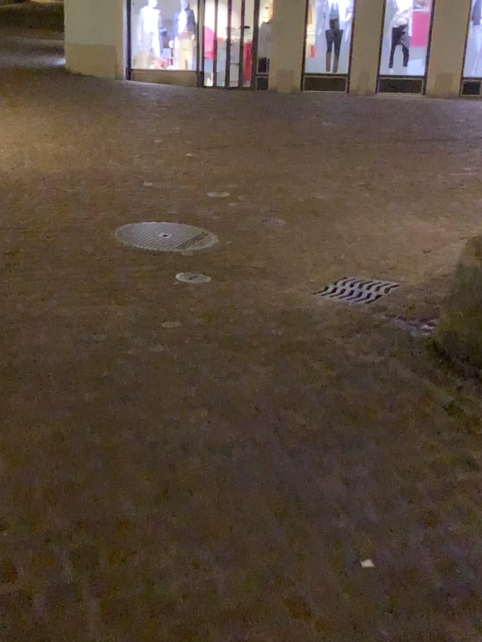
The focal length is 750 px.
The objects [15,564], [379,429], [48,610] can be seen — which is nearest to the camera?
[48,610]

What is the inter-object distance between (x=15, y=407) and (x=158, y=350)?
0.75m

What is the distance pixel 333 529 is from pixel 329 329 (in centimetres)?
157

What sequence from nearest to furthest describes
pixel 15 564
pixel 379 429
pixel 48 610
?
pixel 48 610 → pixel 15 564 → pixel 379 429

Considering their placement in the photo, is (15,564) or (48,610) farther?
(15,564)

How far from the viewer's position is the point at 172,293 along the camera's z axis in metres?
3.98

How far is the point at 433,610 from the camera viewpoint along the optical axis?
1897 mm

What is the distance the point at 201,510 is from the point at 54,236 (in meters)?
2.99

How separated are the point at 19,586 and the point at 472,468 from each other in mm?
1538

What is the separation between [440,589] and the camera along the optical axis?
1.97 m

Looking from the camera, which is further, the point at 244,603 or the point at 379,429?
the point at 379,429

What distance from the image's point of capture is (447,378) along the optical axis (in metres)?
3.19

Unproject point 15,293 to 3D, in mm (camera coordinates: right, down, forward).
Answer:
(-1138, -140, 3799)

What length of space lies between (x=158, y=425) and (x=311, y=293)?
174 cm

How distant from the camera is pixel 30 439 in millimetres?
2488

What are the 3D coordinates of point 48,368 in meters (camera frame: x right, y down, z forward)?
(-0.77, 0.19, 3.01)

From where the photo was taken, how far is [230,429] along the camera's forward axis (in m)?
2.67

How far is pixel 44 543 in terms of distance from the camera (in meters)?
1.99

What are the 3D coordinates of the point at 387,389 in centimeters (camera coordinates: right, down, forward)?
(59, 28, 306)

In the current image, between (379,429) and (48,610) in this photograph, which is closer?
(48,610)

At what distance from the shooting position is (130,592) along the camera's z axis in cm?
184

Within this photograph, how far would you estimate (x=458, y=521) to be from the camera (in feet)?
7.46

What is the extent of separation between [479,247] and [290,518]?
5.77 feet
